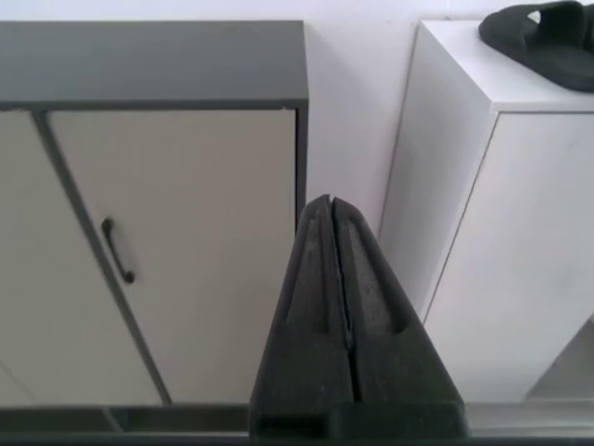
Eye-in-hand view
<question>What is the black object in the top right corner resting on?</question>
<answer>It is resting on top of a white cabinet.</answer>
<question>How far from point 537,411 is the dark cabinet near 102,74 (inches)? Answer in JSON.</question>
<answer>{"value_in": 40.0}</answer>
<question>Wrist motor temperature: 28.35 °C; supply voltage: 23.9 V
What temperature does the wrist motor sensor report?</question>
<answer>The wrist motor temperature is 28.35 °C.</answer>
<question>What's the distance to the dark cabinet near 102,74 from the camera position (inches)? Answer in JSON.</question>
<answer>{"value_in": 16.5}</answer>
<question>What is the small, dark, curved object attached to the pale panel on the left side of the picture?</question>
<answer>A door handle</answer>
<question>So how far away from us is point 496,118 in this picture (inches)? Answer in JSON.</question>
<answer>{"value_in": 15.1}</answer>
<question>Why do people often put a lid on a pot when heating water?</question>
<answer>A lid keeps heat in, so the water boils sooner.</answer>
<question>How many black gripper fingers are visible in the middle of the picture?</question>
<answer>There are two gripper fingers.</answer>
